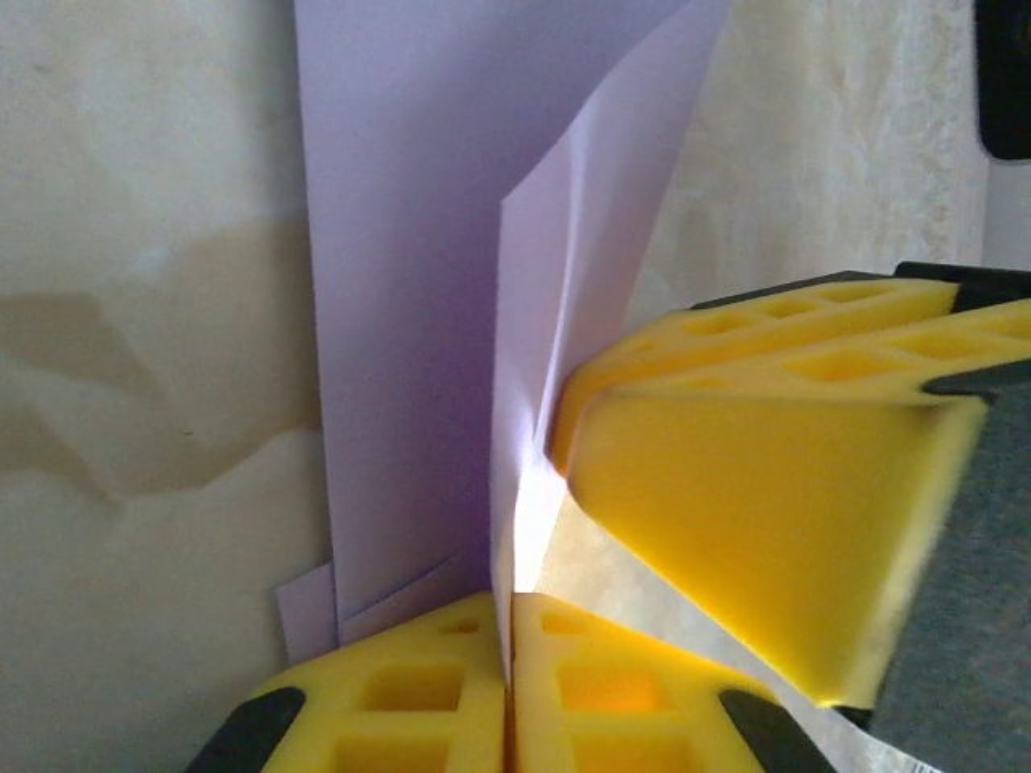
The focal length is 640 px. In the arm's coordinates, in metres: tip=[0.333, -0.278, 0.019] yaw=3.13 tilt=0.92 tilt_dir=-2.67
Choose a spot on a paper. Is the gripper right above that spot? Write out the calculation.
Paper: at (435, 103)
Where the gripper would land: (510, 623)
Gap right in the picture ≈ -0.011 m
Gap up in the picture ≈ 0.073 m
Picture right, in the arm's axes = (cos(yaw), sin(yaw)) = (cos(3.13), sin(3.13)) = (-1.000, 0.012)
Picture up, in the arm's axes = (-sin(yaw), cos(yaw)) = (-0.012, -1.000)
Move = gap right × picture right + gap up × picture up = -0.011 × (-1.000, 0.012) + 0.073 × (-0.012, -1.000) = (0.010, -0.073) m
Target = tip + move = (0.333, -0.278) + (0.010, -0.073) = (0.343, -0.351) m
Distance to move = √(0.010² + (-0.073)²) = 0.074 m
Lined up (within 0.02 m)? 0.074 ≥ 0.02, so no
